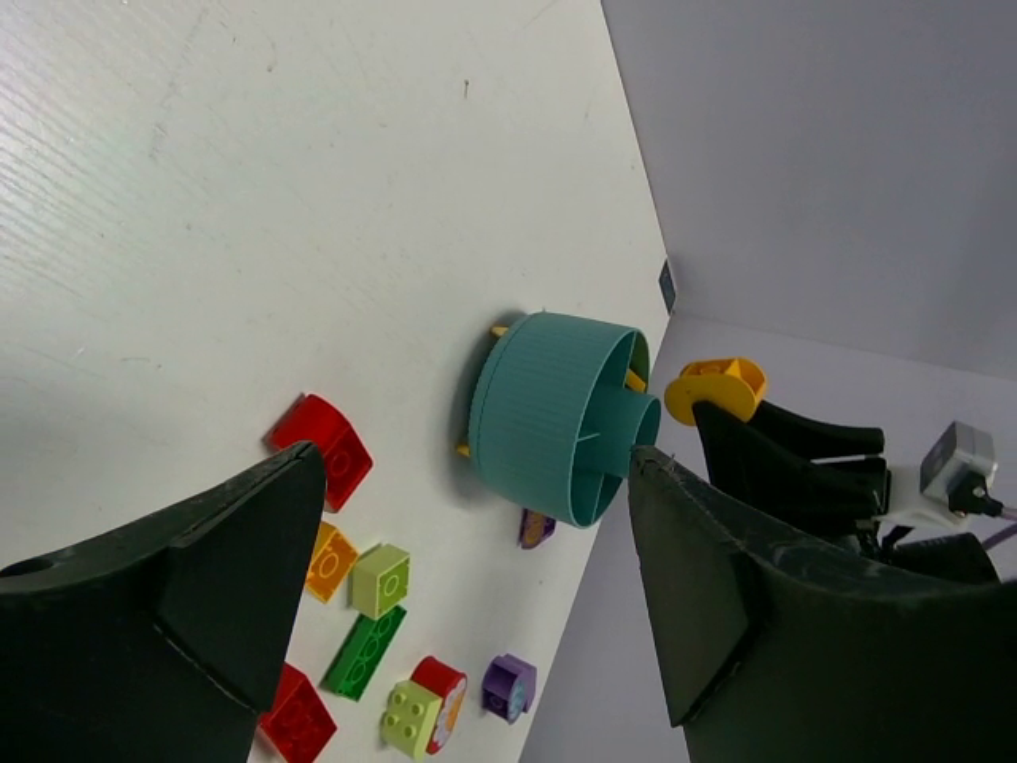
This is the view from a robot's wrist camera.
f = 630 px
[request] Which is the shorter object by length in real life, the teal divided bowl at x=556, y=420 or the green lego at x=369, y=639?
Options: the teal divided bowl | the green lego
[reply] the green lego
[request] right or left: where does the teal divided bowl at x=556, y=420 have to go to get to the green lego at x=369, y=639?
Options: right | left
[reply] left
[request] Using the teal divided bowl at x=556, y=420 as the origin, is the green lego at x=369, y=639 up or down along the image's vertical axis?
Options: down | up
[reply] down
